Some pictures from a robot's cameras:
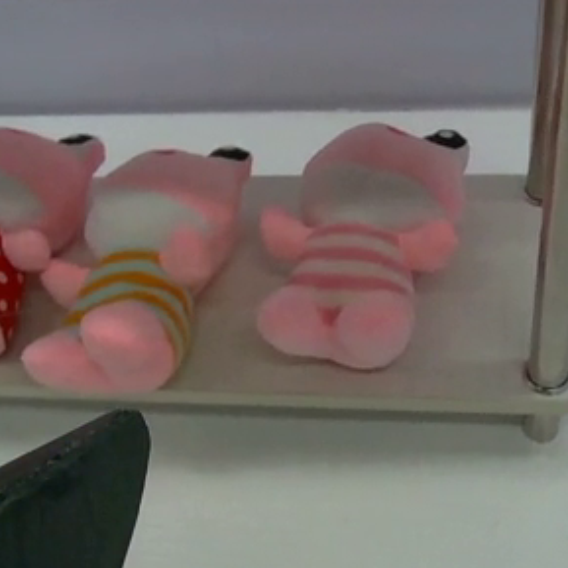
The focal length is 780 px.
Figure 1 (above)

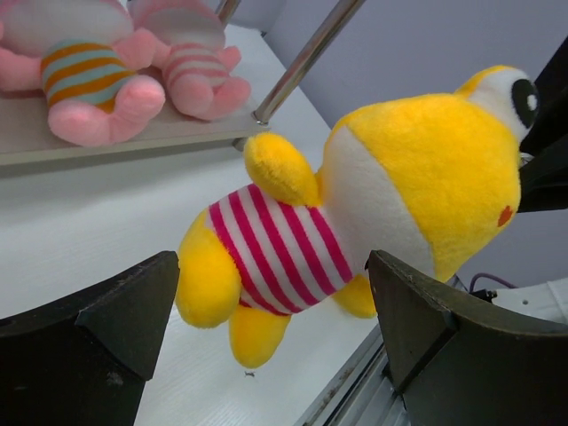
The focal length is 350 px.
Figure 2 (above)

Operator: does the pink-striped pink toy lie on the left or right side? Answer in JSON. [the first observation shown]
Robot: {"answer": "right"}
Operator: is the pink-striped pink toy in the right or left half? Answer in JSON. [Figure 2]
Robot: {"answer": "left"}
